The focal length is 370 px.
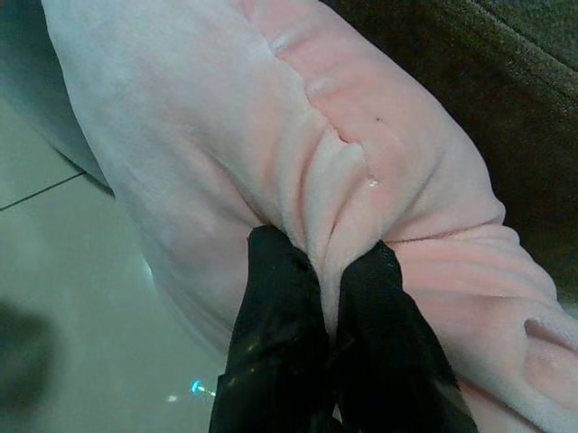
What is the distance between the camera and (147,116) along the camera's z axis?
0.102 m

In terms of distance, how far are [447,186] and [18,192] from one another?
51.8 cm

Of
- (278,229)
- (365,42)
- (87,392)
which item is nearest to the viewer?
(278,229)

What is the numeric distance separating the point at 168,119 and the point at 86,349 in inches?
16.09

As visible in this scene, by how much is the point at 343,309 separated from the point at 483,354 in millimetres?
35

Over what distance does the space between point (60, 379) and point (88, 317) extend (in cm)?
6.8

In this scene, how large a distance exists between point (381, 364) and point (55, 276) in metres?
0.474

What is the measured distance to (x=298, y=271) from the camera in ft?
0.222

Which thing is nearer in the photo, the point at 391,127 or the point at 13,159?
the point at 391,127

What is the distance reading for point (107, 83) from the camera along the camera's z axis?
0.352 feet

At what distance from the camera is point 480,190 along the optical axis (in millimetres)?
114

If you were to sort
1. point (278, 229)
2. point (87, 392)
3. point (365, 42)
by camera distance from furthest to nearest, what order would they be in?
point (87, 392) > point (365, 42) > point (278, 229)

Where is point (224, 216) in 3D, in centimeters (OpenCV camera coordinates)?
(-1.8, 0.1, 10.2)

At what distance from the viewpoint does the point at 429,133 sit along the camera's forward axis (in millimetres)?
93

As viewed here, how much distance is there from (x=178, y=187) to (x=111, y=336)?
15.14 inches

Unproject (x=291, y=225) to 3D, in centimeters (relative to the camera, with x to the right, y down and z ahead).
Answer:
(0.0, 0.2, 7.8)

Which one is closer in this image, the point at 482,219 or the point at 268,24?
the point at 268,24

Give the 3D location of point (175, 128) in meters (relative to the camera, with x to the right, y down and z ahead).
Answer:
(-0.031, -0.023, 0.099)

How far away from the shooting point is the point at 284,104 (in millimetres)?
87

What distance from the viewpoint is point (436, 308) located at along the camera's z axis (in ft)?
0.292

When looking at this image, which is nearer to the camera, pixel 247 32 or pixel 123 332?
pixel 247 32

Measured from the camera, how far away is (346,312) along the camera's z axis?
0.214 feet

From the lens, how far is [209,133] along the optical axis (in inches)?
3.68
